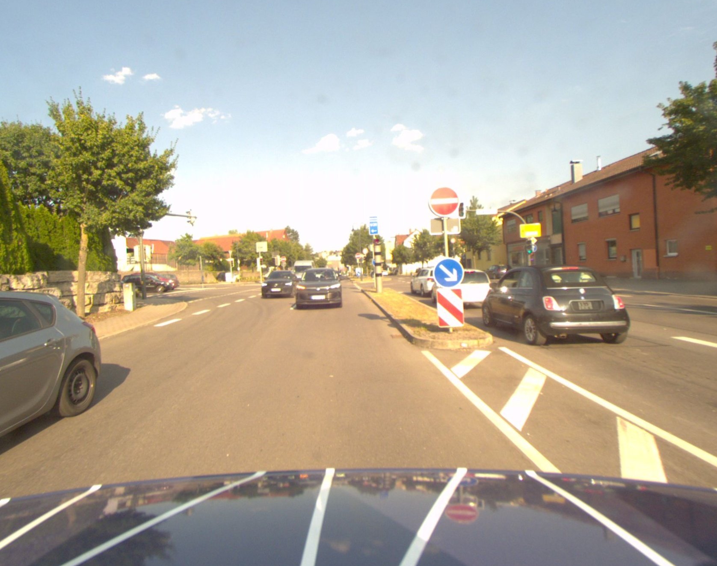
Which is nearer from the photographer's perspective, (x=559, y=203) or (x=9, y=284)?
(x=9, y=284)

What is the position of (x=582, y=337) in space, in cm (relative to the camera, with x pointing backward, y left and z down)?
(-691, -375, 90)

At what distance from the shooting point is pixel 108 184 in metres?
12.5

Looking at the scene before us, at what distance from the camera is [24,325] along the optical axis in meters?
3.70

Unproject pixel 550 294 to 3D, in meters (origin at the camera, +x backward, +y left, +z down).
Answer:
(-7.28, -3.41, 0.20)

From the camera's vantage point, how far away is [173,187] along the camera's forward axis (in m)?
14.6

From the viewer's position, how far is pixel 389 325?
36.2 feet

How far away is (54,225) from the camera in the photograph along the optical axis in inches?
564

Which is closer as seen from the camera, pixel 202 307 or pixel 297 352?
pixel 297 352

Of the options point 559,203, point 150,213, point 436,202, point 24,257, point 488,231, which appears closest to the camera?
point 436,202

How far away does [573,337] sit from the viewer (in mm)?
6921

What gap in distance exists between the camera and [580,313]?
7216mm

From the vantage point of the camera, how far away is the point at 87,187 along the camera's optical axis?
1279cm

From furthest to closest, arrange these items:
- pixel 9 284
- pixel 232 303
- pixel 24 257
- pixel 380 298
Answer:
pixel 232 303 > pixel 380 298 > pixel 24 257 > pixel 9 284

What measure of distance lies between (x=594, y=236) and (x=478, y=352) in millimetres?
28565

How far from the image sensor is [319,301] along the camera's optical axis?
14.7 m

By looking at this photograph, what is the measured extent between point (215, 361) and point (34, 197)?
19.4 metres

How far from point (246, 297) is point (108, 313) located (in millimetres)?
9602

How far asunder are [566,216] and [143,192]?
32.9 metres

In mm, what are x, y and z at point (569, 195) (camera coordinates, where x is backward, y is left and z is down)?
(-33577, -17319, -7291)

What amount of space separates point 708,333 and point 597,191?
24422 mm

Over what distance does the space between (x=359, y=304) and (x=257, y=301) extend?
709cm

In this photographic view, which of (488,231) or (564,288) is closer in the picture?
(564,288)
